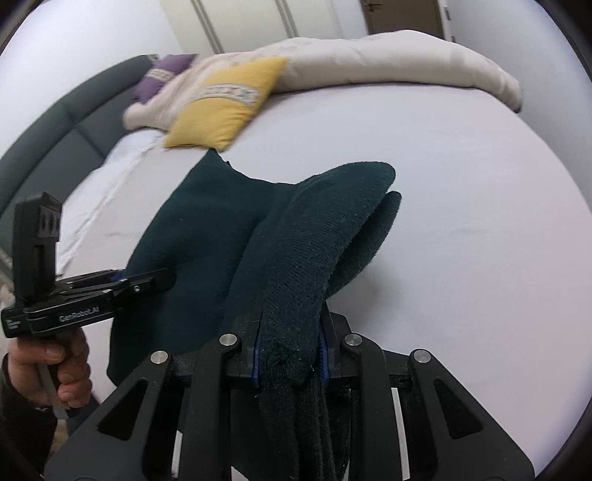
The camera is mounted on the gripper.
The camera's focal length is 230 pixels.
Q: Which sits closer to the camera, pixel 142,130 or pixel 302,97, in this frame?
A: Pixel 302,97.
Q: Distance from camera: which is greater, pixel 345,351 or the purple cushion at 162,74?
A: The purple cushion at 162,74.
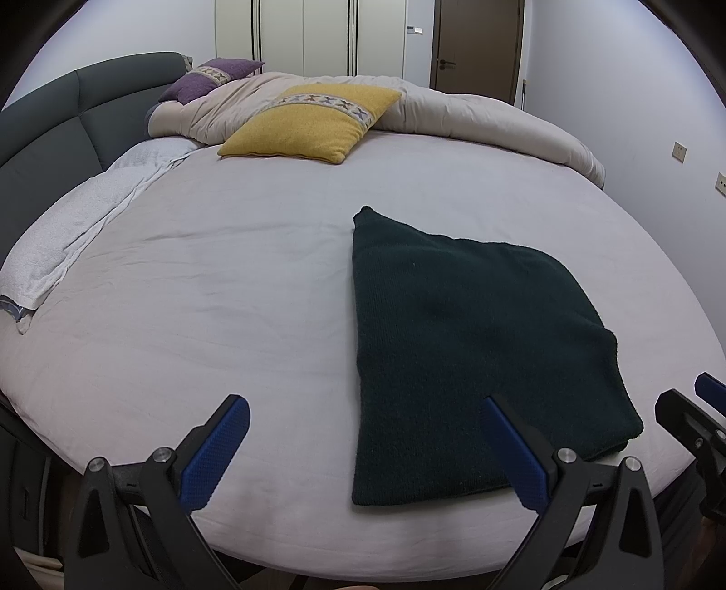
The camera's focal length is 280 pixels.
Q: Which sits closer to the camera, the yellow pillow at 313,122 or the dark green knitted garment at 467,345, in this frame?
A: The dark green knitted garment.
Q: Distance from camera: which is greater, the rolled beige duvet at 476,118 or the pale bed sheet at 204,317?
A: The rolled beige duvet.
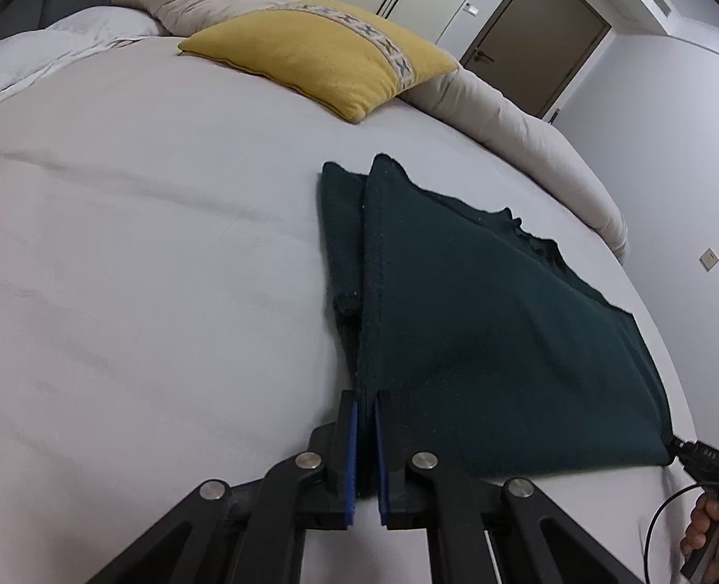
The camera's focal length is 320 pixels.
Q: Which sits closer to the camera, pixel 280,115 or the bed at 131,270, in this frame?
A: The bed at 131,270.
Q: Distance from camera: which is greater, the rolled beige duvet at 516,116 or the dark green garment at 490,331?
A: The rolled beige duvet.
